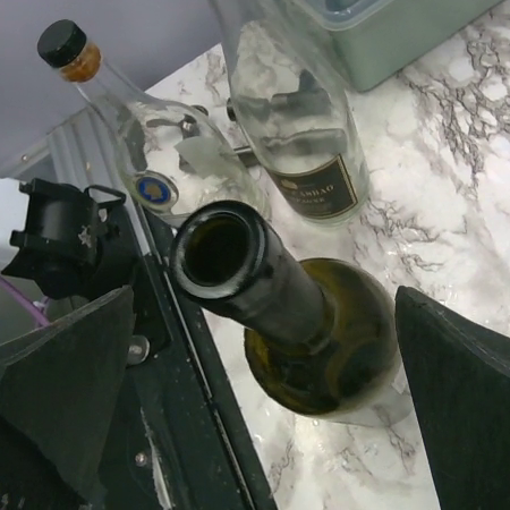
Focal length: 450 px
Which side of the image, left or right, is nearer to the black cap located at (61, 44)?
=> left
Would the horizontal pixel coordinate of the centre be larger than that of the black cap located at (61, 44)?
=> yes
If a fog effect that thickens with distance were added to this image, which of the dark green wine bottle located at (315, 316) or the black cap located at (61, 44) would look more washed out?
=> the black cap
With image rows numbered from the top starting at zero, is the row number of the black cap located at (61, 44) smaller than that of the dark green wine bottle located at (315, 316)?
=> yes
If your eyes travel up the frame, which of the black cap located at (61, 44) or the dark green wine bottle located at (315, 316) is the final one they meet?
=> the black cap
